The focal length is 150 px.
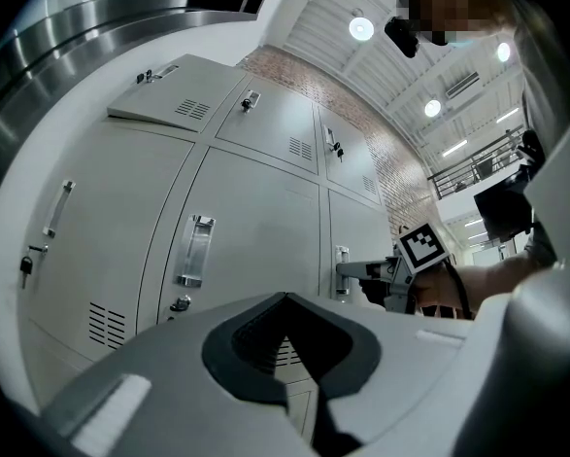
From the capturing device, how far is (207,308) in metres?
0.184

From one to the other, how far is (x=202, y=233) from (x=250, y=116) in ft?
1.073

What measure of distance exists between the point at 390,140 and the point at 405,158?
1.722 feet

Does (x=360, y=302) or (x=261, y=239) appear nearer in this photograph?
(x=261, y=239)

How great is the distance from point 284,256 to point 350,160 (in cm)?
41.9

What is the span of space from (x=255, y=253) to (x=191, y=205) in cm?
13.2

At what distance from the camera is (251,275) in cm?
22.6

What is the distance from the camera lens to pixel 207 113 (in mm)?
263

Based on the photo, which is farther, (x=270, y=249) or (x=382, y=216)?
(x=382, y=216)

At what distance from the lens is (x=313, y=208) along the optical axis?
32.2 cm

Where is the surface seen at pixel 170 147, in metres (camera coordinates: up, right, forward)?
(0.153, -0.219, 0.212)

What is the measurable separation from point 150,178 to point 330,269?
38.1cm

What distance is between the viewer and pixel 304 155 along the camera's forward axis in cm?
36.2

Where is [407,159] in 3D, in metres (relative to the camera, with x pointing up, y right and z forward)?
(1.428, 2.650, 2.444)

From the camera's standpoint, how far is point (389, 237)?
1.457ft

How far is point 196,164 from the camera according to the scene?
9.04 inches

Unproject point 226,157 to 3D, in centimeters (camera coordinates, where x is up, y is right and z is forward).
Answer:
(14.2, -11.6, 26.0)

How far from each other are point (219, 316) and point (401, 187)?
8.009ft

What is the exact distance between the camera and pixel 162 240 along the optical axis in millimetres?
178

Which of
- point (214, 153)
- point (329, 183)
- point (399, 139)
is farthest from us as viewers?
point (399, 139)

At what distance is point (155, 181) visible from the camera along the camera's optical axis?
18.9 cm

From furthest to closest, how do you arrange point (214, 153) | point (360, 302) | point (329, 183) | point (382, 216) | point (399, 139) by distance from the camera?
point (399, 139)
point (382, 216)
point (329, 183)
point (360, 302)
point (214, 153)

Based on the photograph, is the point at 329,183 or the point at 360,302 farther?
the point at 329,183
